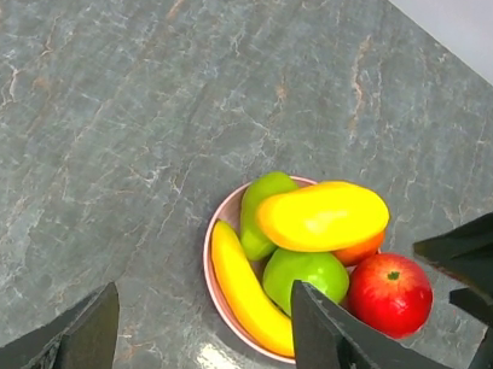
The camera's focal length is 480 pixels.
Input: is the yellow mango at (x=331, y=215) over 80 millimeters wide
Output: Nope
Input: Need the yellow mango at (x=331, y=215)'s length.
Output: 111 millimeters
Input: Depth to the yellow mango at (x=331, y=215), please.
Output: 403 millimeters
